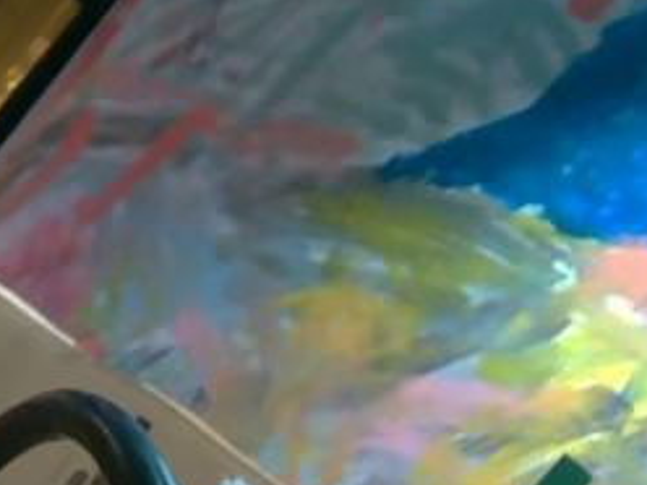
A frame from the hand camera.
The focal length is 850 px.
Of the spot at [56, 196] and the spot at [290, 212], which one is farther from the camera? -> The spot at [56, 196]
Can you tell how far the spot at [418, 139] is from the camera? -> 160 cm
Calculate the distance from the spot at [290, 212] to the spot at [447, 14]. -> 52 cm
How far is it from the spot at [528, 243] over to the spot at [163, 11]? -> 133 cm
Estimate the true distance between the spot at [56, 196] and the spot at [418, 139]. -> 93 cm
What's the camera's distance to the spot at [217, 76]? -> 198 cm
Between the spot at [447, 14] and the spot at [528, 243], which is at greater depth? -> The spot at [447, 14]
Is it more than 98 cm from the camera to the spot at [163, 11]? True or false? -> True
